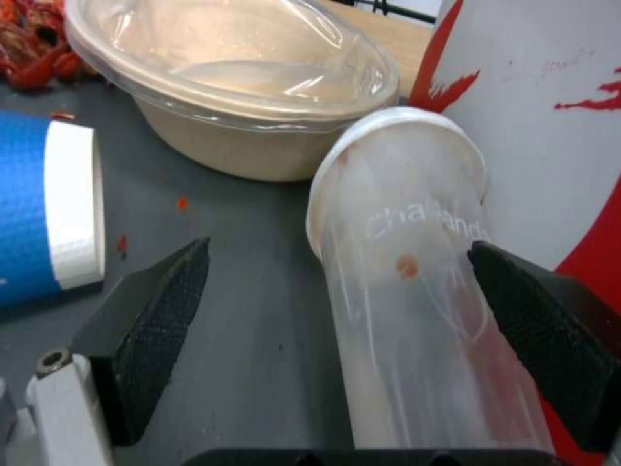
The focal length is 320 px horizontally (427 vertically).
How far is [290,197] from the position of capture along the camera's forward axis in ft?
0.672

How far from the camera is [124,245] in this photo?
160 mm

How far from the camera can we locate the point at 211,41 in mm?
277

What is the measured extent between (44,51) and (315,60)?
0.217 m

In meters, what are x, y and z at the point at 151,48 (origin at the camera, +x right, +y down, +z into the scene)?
(-0.127, -0.109, 0.245)

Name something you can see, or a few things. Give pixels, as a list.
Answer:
- clear plastic cup (414, 278)

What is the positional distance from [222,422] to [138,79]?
13.7 cm

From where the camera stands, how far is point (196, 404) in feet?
0.413

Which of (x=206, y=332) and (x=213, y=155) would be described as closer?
(x=206, y=332)

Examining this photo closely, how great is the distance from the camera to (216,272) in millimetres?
161

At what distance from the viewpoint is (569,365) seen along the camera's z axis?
7.9cm

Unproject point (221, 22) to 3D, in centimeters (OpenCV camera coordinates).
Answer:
(-8.1, -14.2, 28.1)

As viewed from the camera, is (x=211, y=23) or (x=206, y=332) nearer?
(x=206, y=332)

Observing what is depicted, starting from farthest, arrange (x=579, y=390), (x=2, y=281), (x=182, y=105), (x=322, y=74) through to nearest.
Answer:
(x=322, y=74) > (x=182, y=105) > (x=2, y=281) > (x=579, y=390)

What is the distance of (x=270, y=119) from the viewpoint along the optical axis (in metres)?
0.177

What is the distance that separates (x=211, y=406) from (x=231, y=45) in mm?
240

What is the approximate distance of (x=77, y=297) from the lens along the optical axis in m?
0.143

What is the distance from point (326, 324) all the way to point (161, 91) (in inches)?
5.02
